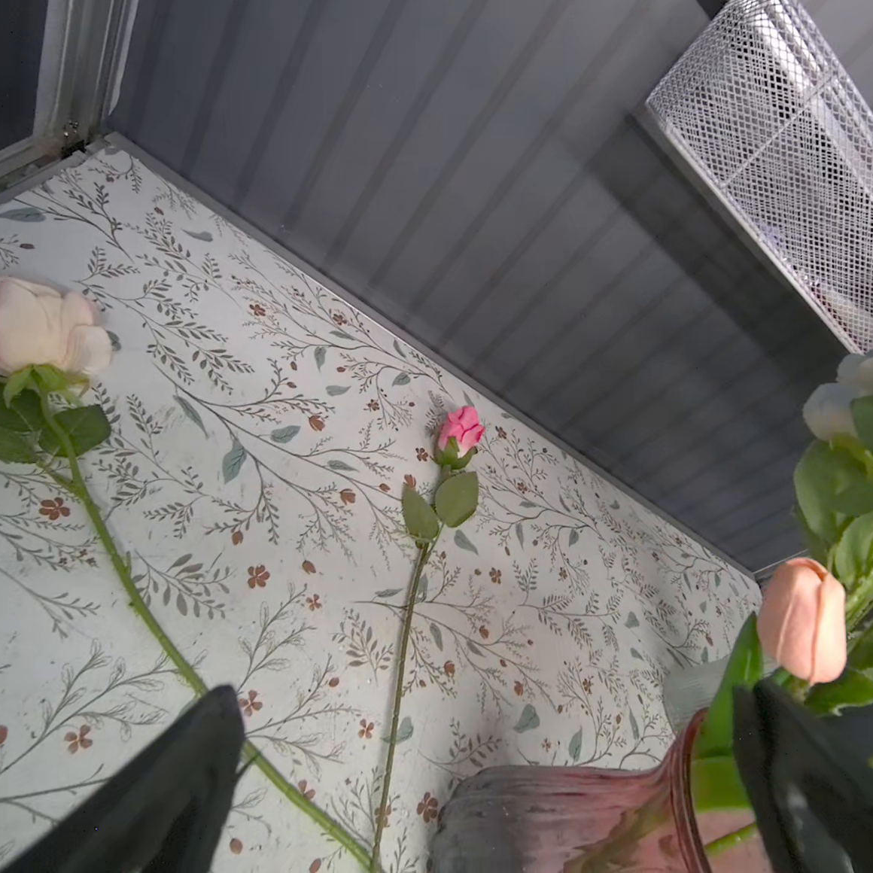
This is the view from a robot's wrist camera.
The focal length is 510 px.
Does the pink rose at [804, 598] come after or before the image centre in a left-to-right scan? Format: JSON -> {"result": "after"}
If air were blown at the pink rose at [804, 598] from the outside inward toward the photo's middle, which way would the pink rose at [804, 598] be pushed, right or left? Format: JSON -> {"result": "left"}
